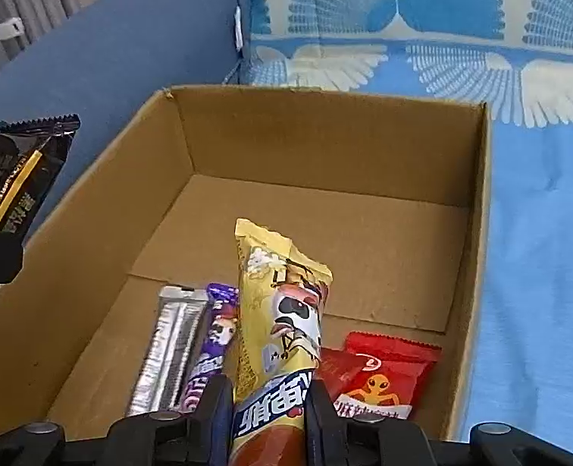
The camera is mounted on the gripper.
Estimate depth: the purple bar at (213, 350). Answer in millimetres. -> Roughly 361 millimetres from the viewpoint.
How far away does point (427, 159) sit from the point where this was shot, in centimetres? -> 44.5 centimetres.
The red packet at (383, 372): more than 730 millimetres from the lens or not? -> Nope.
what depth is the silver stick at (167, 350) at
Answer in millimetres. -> Somewhere near 382 millimetres.
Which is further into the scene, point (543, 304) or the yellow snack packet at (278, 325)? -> The farther one is point (543, 304).
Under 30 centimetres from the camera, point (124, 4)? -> Nope.
